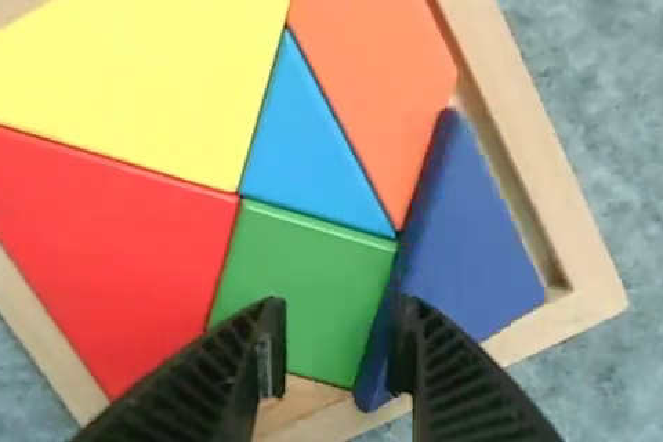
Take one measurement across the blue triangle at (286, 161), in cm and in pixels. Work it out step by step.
True size ~ 2.3 cm
Endpoints: (241, 185), (341, 133)
Size in the image = sqrt((341 - 241)**2 + (185 - 133)**2) = 113 px
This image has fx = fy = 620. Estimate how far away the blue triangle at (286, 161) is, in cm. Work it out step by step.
Depth = focal length * true size / size in the image = 620 * 2.3 / 113 = 12.6 cm
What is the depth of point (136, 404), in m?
0.090
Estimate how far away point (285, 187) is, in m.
0.125
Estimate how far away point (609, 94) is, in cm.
13.0
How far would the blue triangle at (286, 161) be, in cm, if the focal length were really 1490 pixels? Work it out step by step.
Depth = focal length * true size / size in the image = 1490 * 2.3 / 113 = 30.3 cm
